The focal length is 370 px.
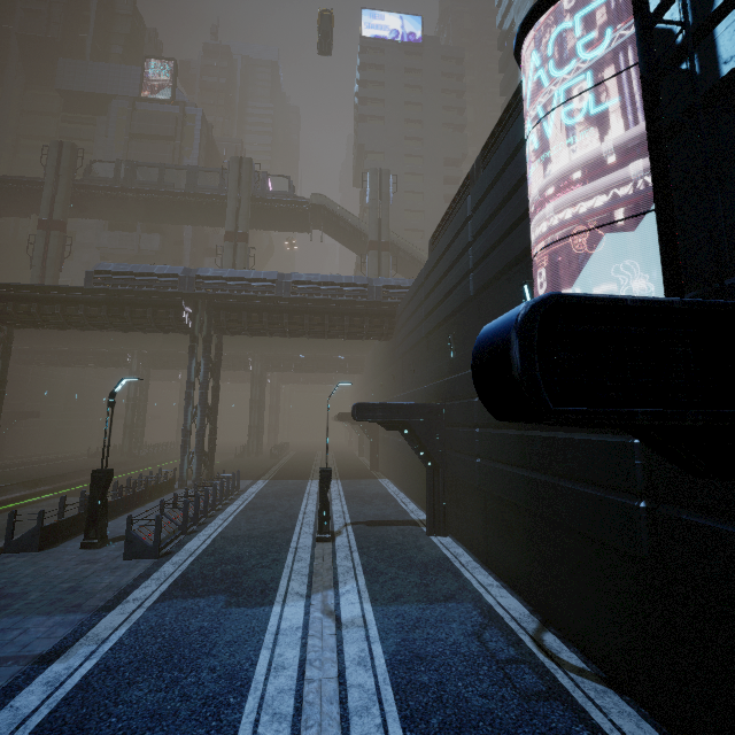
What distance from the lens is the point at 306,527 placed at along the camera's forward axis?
14.7 meters

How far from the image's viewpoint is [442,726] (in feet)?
16.9

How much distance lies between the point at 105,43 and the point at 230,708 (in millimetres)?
101267

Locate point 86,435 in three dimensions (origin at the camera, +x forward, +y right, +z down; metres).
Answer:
(54.00, -41.26, 10.04)

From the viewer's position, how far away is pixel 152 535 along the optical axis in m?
11.9

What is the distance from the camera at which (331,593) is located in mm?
9062

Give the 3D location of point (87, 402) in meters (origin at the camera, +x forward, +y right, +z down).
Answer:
(54.06, -41.14, 5.15)

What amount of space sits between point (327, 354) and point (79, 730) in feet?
129

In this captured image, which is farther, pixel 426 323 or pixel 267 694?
pixel 426 323

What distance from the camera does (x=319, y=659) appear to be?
653cm

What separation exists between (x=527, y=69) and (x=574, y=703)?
11037mm

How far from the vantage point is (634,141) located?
567 cm

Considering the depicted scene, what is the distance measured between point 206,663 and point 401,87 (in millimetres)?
70564

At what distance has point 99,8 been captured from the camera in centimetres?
6675

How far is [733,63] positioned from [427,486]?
12752mm

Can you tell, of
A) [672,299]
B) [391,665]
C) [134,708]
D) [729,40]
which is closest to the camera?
[672,299]

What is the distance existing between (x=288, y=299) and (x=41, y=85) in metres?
77.0

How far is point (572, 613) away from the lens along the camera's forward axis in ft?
23.3

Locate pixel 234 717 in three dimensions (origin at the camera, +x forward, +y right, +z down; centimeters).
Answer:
(528, -190, 502)

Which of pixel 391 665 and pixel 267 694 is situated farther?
pixel 391 665

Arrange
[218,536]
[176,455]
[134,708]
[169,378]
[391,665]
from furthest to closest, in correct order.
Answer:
[169,378], [176,455], [218,536], [391,665], [134,708]

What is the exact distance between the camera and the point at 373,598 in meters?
8.84
